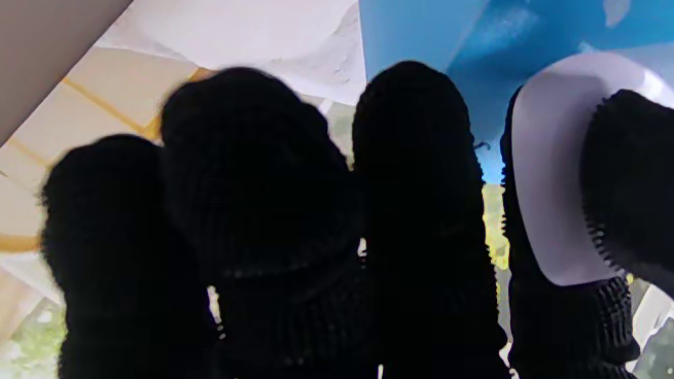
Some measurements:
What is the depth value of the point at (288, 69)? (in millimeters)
414 millimeters
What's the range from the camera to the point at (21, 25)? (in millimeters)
329 millimeters
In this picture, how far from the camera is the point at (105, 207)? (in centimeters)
8.4 centimeters
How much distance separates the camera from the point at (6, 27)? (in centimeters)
31.7 centimeters
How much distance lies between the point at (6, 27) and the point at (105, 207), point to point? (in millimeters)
284 millimeters
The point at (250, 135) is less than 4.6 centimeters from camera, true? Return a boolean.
false
